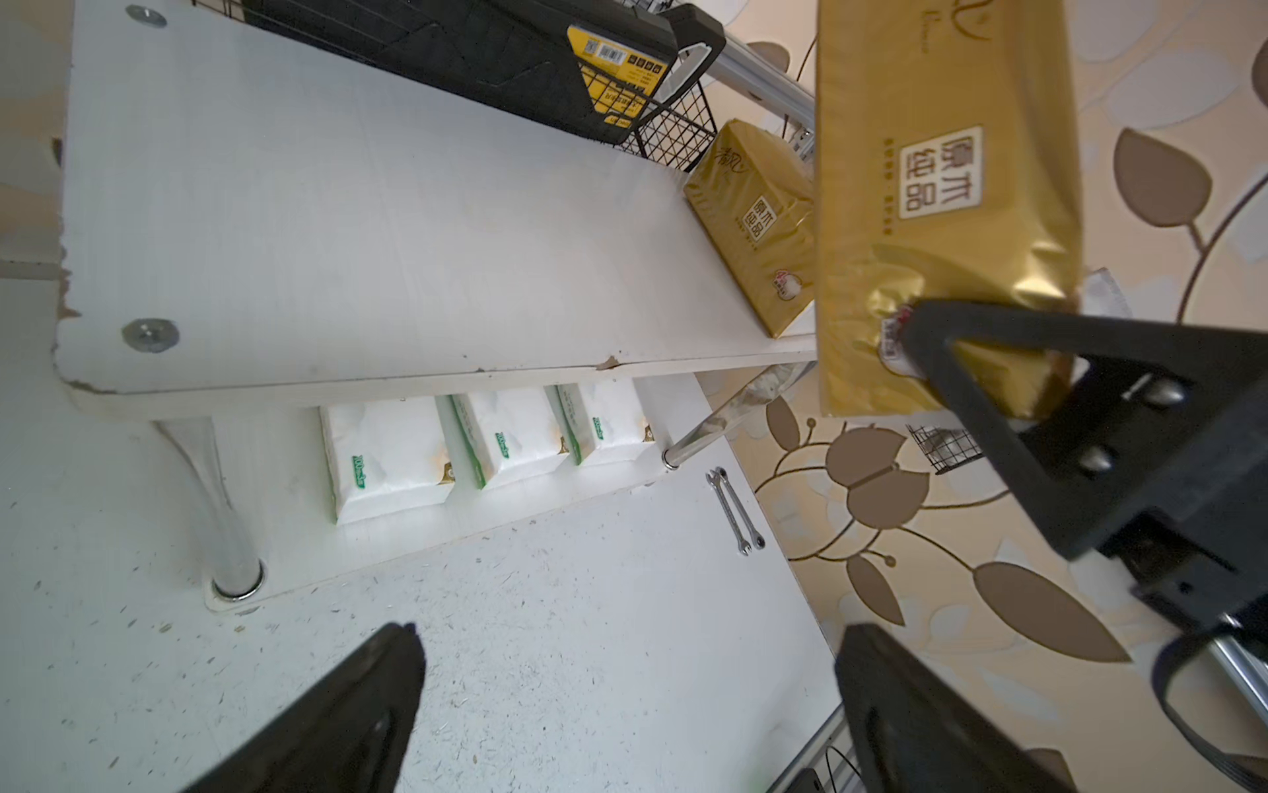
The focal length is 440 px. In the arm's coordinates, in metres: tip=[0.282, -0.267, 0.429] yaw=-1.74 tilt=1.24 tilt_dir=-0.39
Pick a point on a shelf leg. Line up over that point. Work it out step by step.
Shelf leg: pixel (226, 543)
Spot straight below the gripper: (513, 695)
Error right in the image ≈ -0.120 m
Error up in the image ≈ 0.078 m
Image right, in the arm's axes = (cos(yaw), sin(yaw)) = (cos(-1.74), sin(-1.74)) = (-0.168, -0.986)
Image up, in the arm's axes = (-sin(yaw), cos(yaw)) = (0.986, -0.168)
Move = error right × image right + error up × image up = -0.120 × (-0.168, -0.986) + 0.078 × (0.986, -0.168) = (0.097, 0.105) m
New position = tip + move = (0.282, -0.267) + (0.097, 0.105) = (0.379, -0.162) m
Distance to move = √(0.097² + 0.105²) = 0.143 m
Already lined up (within 0.02 m)? 0.143 ≥ 0.02, so no
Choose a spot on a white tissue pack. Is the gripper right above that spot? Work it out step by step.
White tissue pack: pixel (385, 439)
Spot straight below the gripper: (513, 695)
Error right in the image ≈ -0.068 m
Error up in the image ≈ 0.194 m
Image right, in the arm's axes = (cos(yaw), sin(yaw)) = (cos(-1.74), sin(-1.74)) = (-0.168, -0.986)
Image up, in the arm's axes = (-sin(yaw), cos(yaw)) = (0.986, -0.168)
Move = error right × image right + error up × image up = -0.068 × (-0.168, -0.986) + 0.194 × (0.986, -0.168) = (0.203, 0.034) m
New position = tip + move = (0.282, -0.267) + (0.203, 0.034) = (0.485, -0.233) m
Distance to move = √(0.203² + 0.034²) = 0.206 m
Lined up (within 0.02 m)? 0.206 ≥ 0.02, so no
